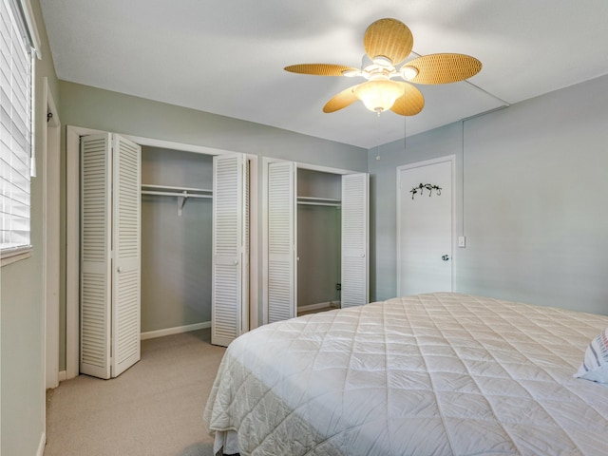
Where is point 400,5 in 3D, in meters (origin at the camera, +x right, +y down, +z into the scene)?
(0.53, -1.23, 1.69)

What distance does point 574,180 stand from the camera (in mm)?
2594

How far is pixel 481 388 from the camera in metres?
1.00

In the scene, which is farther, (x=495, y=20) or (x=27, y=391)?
(x=495, y=20)

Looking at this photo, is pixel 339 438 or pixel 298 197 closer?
pixel 339 438

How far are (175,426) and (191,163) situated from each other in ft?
9.19

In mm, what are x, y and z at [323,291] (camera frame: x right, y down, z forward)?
(304, 987, 4785)

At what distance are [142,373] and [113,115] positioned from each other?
90.0 inches

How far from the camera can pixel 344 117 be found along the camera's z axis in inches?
133

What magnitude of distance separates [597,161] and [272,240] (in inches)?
120

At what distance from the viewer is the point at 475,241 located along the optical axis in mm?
3287

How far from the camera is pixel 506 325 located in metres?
1.65

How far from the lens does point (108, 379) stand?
98.1 inches

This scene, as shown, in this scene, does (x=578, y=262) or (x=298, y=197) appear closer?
(x=578, y=262)

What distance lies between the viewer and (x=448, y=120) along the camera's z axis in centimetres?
342

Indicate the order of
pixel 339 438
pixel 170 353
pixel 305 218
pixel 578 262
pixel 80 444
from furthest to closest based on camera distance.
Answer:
pixel 305 218 > pixel 170 353 > pixel 578 262 > pixel 80 444 > pixel 339 438

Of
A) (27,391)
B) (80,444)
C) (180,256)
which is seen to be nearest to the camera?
(27,391)

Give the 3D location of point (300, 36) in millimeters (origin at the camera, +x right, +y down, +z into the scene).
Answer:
(-22, -1242, 1987)

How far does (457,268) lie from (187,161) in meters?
3.40

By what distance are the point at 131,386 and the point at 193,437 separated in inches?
36.0

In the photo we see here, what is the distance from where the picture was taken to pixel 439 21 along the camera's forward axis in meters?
1.82

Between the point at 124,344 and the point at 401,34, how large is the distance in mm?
3056

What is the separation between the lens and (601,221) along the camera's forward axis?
2441mm
